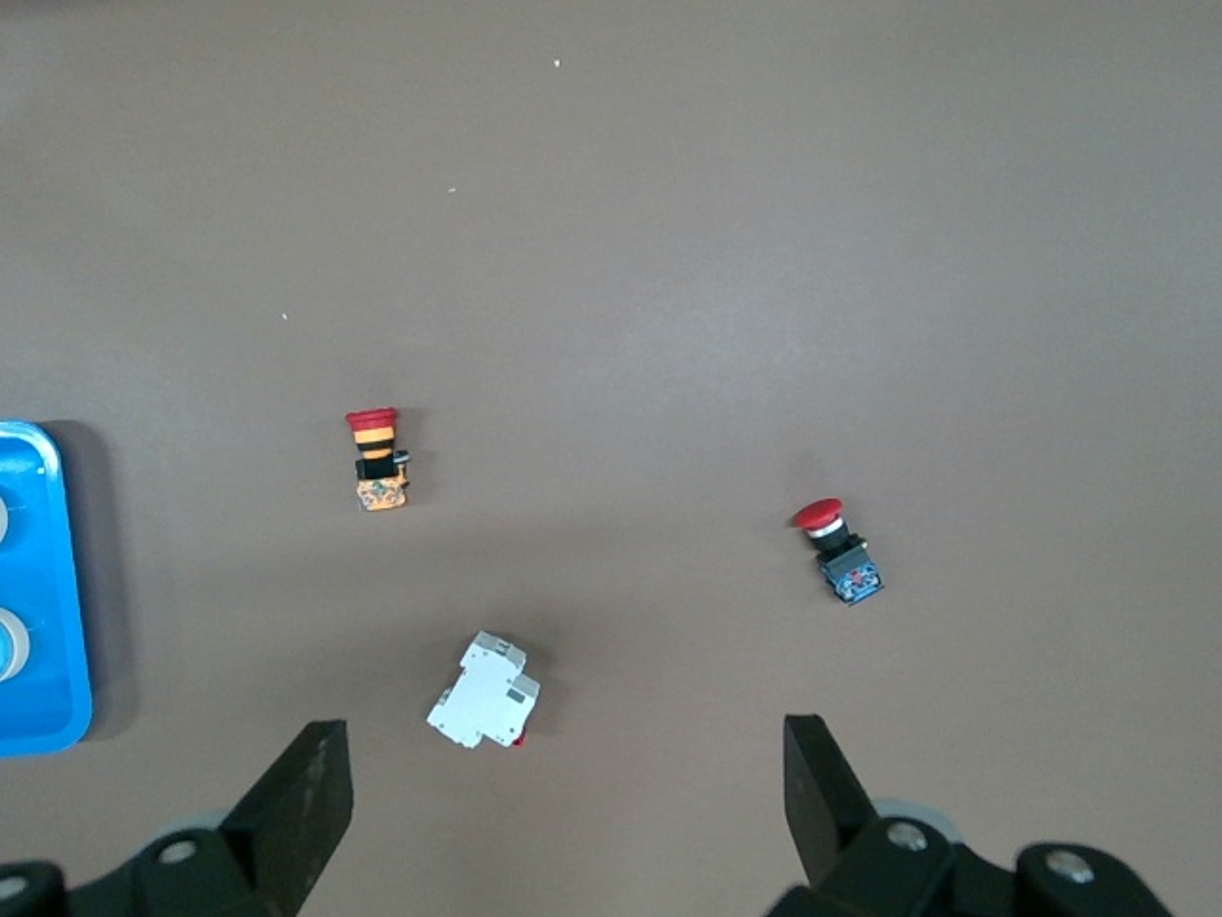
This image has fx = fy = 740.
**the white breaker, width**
61 millimetres

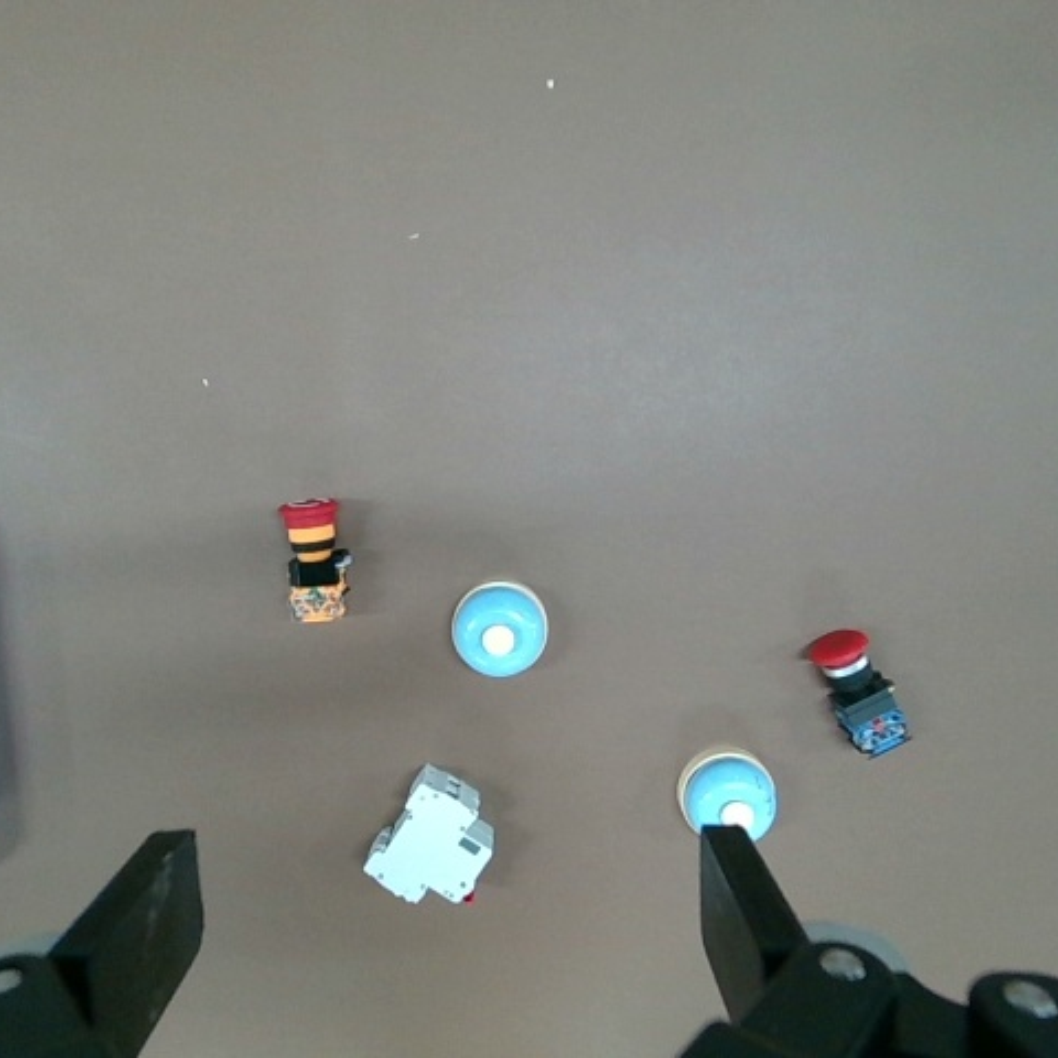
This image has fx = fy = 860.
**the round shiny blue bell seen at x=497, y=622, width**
61 millimetres

